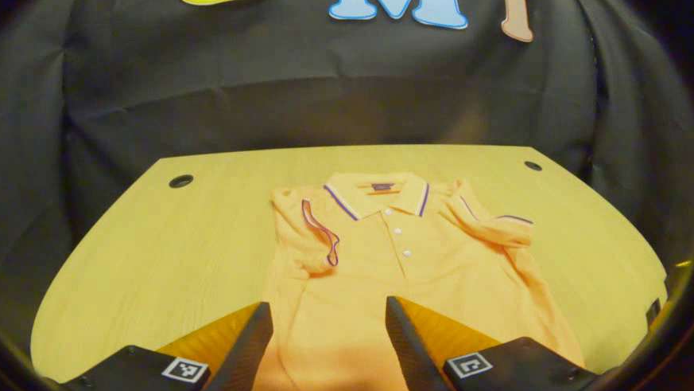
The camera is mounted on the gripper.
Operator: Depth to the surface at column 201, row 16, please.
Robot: 412 millimetres
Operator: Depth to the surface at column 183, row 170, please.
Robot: 504 millimetres
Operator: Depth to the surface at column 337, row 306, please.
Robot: 239 millimetres
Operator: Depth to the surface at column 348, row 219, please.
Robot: 372 millimetres
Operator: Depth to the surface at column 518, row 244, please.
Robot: 279 millimetres
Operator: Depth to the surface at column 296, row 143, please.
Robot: 660 millimetres
